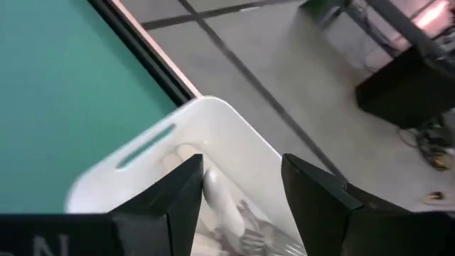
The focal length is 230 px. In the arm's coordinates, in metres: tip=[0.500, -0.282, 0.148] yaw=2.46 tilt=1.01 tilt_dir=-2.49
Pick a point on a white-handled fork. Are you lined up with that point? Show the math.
White-handled fork: at (217, 203)
Going straight down, the gripper lands at: (185, 224)
Gap right in the image ≈ -0.013 m, ignoring height (the point only appears right of the landing spot because of the viewpoint)
Gap up in the image ≈ -0.017 m, ignoring height (the point only appears above the landing spot because of the viewpoint)
Image right, in the arm's axes = (cos(yaw), sin(yaw)) = (cos(2.46), sin(2.46)) = (-0.777, 0.630)
Image up, in the arm's axes = (-sin(yaw), cos(yaw)) = (-0.630, -0.777)
Move = gap right × image right + gap up × image up = -0.013 × (-0.777, 0.630) + (-0.017) × (-0.630, -0.777) = (0.021, 0.005) m
New position = tip + move = (0.500, -0.282) + (0.021, 0.005) = (0.521, -0.277) m
Distance to move = √(0.021² + 0.005²) = 0.022 m
Lined up (within 0.02 m)? 0.022 ≥ 0.02, so no
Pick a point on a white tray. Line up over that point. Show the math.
White tray: at (212, 135)
Going straight down, the gripper lands at: (185, 224)
Gap right in the image ≈ 0.010 m
Gap up in the image ≈ 0.075 m
Image right, in the arm's axes = (cos(yaw), sin(yaw)) = (cos(2.46), sin(2.46)) = (-0.777, 0.630)
Image up, in the arm's axes = (-sin(yaw), cos(yaw)) = (-0.630, -0.777)
Move = gap right × image right + gap up × image up = 0.010 × (-0.777, 0.630) + 0.075 × (-0.630, -0.777) = (-0.055, -0.052) m
New position = tip + move = (0.500, -0.282) + (-0.055, -0.052) = (0.445, -0.334) m
Distance to move = √((-0.055)² + (-0.052)²) = 0.076 m
Already lined up (within 0.02 m)? 0.076 ≥ 0.02, so no
